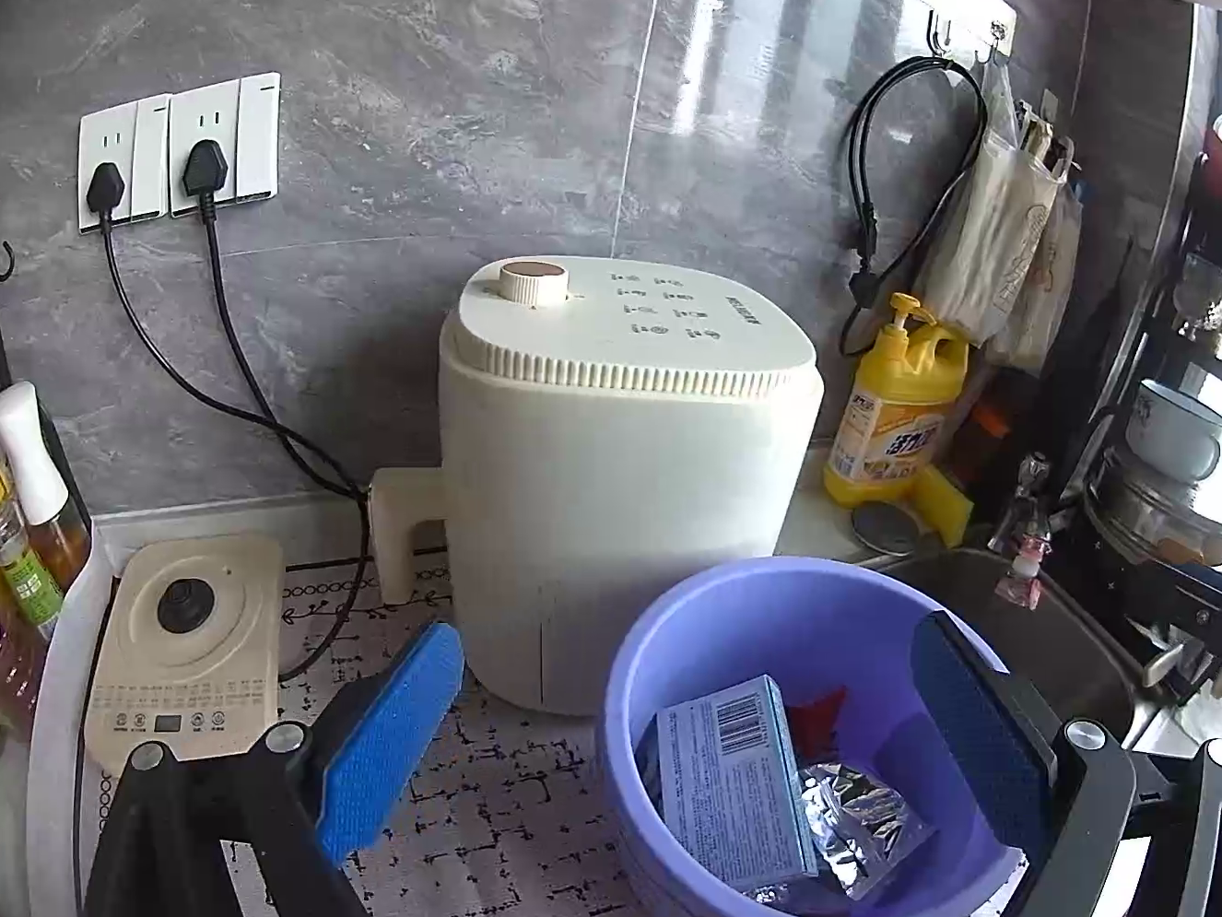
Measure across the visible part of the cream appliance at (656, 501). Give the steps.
Physical size ~ 18.8 cm
Edges: (440, 439), (778, 537)
Size in the image = sqrt((778 - 440)**2 + (537 - 439)**2) = 352 px
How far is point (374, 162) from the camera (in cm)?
30.5
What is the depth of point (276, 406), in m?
0.360
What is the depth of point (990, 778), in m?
0.076
